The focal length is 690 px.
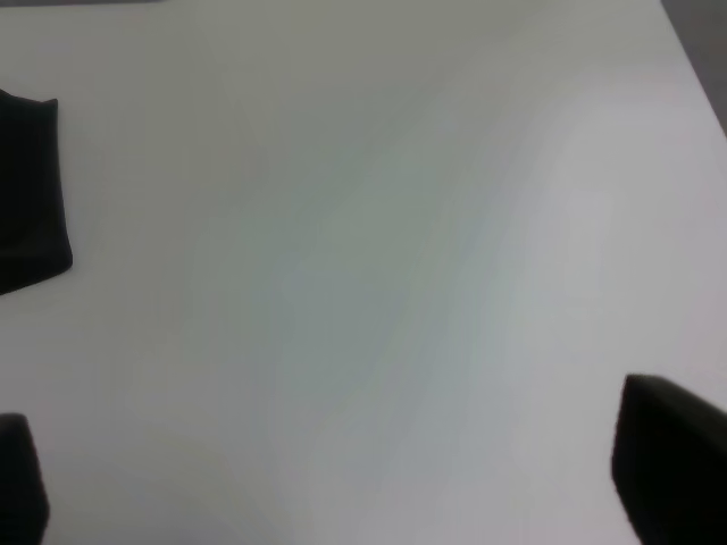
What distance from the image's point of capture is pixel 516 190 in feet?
1.029

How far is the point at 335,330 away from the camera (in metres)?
0.290

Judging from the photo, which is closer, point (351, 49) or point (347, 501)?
point (347, 501)

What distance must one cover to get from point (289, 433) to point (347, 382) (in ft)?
0.099

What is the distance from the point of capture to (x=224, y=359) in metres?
0.287

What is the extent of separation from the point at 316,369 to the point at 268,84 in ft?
0.499

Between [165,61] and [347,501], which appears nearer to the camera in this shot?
[347,501]

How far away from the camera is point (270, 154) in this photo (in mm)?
330

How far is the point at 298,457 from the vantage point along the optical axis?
0.875 feet

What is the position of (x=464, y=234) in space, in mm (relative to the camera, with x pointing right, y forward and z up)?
(45, 306, 15)

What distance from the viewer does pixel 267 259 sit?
1.009 ft

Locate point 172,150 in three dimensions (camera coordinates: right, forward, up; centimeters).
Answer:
(-9.1, 33.3, 5.7)

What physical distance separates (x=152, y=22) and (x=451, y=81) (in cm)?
16.0

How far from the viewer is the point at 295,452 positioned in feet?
0.878

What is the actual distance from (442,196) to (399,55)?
3.47 inches

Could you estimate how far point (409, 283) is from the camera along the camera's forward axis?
0.297 meters
